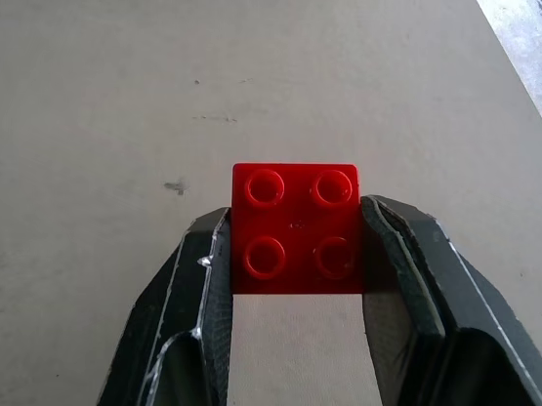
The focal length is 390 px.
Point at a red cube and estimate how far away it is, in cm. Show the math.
Position in the image: (295, 211)
Opposite edges: (296, 164), (296, 293)
Span in pixels = 293 - 164 = 129 px
True span ~ 2.8 cm
Distance = focal length * true span / span in pixels = 390 * 2.8 / 129 = 8.5 cm
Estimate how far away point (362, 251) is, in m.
0.085
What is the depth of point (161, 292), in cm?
6.5
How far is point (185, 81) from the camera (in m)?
0.166
